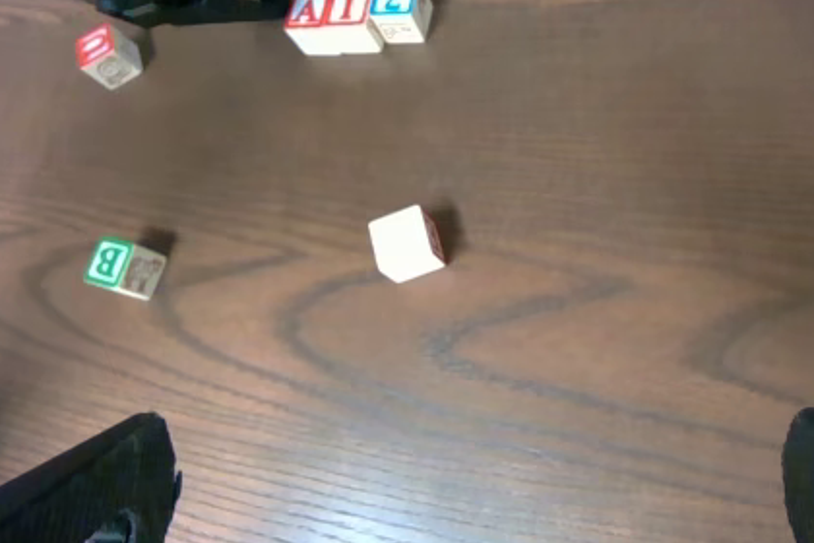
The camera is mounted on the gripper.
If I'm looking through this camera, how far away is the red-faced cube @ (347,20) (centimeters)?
Looks like 40.1 cm.
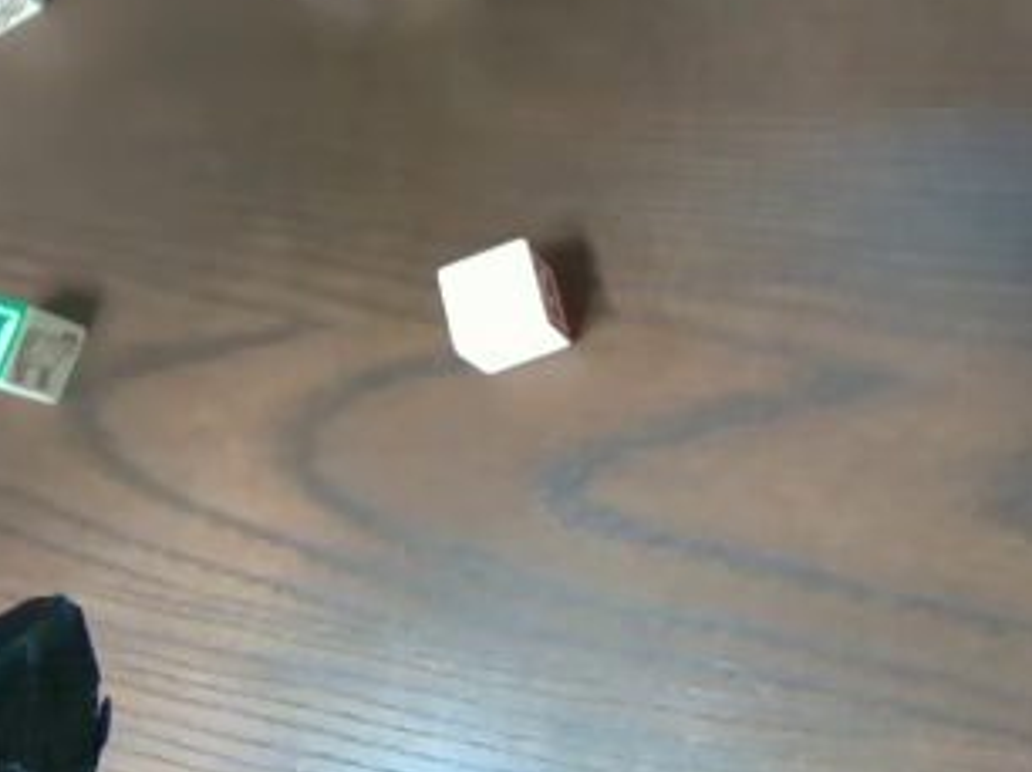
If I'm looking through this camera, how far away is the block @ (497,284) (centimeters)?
Looks like 34.2 cm.
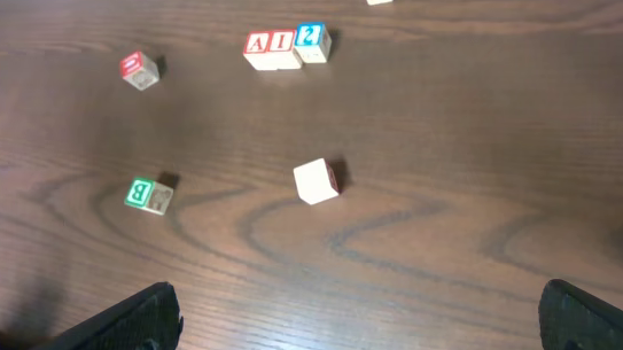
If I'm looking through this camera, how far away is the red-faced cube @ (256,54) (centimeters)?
Looks like 41.1 cm.
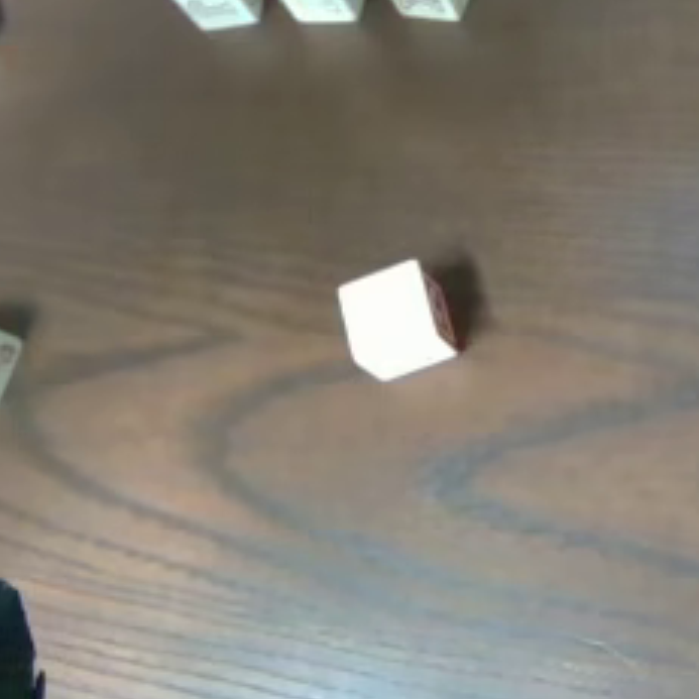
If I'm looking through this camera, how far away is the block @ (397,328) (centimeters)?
Looks like 34.0 cm.
